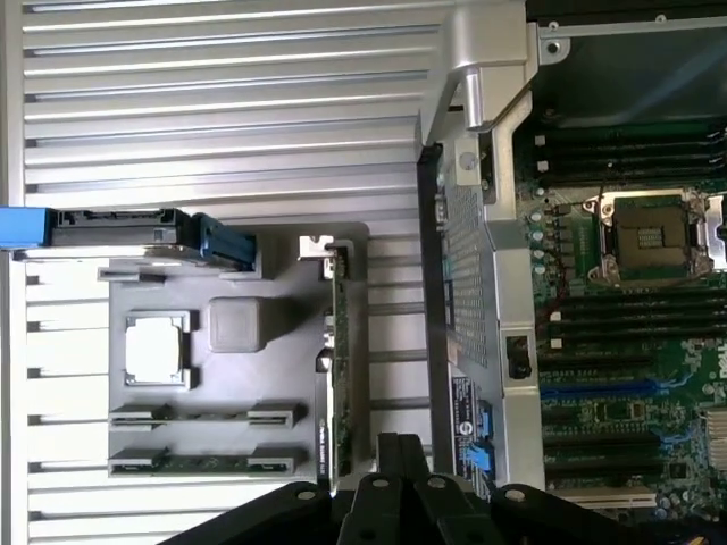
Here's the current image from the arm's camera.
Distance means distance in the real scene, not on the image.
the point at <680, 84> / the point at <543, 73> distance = 14.3 cm
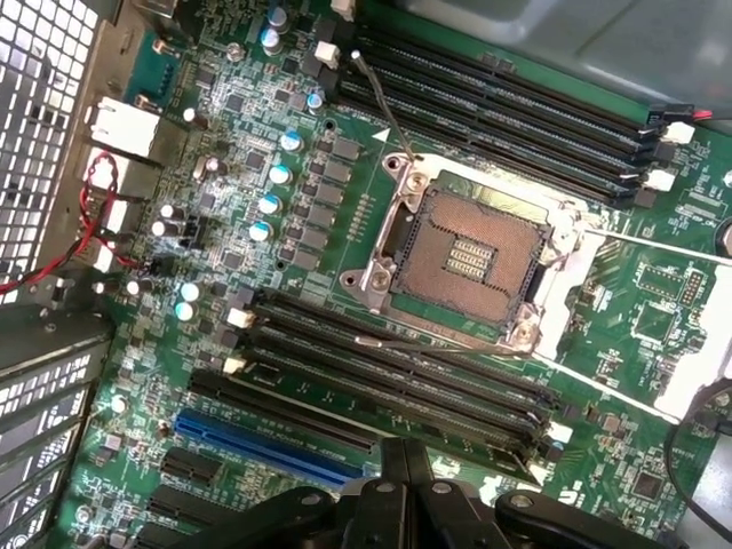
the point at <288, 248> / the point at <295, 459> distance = 9.6 cm
